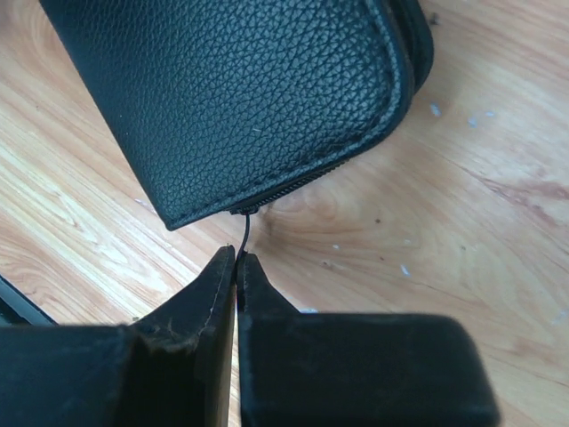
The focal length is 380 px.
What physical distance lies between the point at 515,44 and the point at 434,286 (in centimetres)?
7.6

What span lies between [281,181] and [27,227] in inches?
6.78

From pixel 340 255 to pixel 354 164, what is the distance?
35mm

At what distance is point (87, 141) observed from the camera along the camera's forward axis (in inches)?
6.66

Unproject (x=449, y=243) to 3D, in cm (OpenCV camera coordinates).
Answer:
(5.3, 1.0, 12.7)

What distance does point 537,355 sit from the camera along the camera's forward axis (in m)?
0.130

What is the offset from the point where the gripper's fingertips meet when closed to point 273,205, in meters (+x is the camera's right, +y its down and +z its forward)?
(0.014, -0.020, -0.003)

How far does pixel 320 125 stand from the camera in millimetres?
109

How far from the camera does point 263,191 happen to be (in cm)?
12.4

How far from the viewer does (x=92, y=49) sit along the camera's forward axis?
13.2cm

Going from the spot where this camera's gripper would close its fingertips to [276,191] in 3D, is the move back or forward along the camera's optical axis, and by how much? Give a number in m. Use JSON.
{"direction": "back", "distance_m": 0.021}

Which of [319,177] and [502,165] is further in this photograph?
[319,177]

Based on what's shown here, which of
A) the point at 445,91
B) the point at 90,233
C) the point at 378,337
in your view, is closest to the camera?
the point at 378,337

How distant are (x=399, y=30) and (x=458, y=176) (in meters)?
0.047

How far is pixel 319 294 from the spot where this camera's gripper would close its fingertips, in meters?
0.035

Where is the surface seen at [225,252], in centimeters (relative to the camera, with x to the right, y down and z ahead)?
(-2.2, 1.4, 14.0)

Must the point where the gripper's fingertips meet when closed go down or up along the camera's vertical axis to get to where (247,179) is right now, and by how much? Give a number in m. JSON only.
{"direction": "up", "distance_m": 0.028}

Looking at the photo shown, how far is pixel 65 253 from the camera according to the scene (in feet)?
0.661

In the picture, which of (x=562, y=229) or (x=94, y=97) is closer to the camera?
(x=562, y=229)

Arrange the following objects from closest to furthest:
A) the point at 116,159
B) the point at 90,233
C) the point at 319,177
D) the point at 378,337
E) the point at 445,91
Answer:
the point at 378,337 < the point at 445,91 < the point at 319,177 < the point at 116,159 < the point at 90,233

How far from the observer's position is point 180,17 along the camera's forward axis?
0.116 m

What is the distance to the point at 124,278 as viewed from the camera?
0.624ft

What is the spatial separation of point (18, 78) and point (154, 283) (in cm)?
11.9

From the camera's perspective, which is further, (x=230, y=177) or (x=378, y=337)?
(x=230, y=177)

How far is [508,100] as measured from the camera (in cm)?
10.9

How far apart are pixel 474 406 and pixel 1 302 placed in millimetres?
318

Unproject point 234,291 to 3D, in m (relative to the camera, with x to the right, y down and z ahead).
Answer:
(-0.015, 0.023, 0.111)
